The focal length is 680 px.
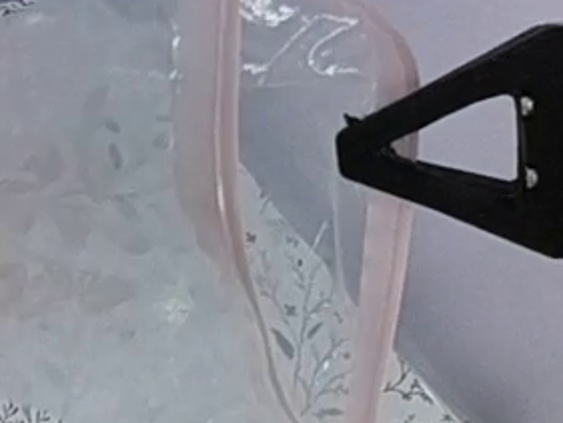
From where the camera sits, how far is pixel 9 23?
577mm

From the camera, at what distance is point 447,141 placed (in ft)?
2.031

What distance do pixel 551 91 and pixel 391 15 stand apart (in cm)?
44.4

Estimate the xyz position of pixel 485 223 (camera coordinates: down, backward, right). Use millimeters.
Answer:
(5, -201, 62)

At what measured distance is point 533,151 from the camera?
18.8 centimetres

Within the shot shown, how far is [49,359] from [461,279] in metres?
0.414

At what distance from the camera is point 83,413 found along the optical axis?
43.0 cm

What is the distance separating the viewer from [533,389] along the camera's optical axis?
0.685 m

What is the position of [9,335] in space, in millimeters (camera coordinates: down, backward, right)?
(86, -423, -177)

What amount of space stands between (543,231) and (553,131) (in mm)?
30

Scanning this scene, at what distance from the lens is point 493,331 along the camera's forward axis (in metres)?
0.680

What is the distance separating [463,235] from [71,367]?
395mm

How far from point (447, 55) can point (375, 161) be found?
41.3cm

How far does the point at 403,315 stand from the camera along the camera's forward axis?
2.370 ft

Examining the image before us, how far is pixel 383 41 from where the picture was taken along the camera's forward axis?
0.693 feet

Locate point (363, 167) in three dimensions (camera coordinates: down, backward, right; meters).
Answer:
(-0.014, -0.217, 0.026)

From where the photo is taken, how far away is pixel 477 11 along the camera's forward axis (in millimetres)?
560
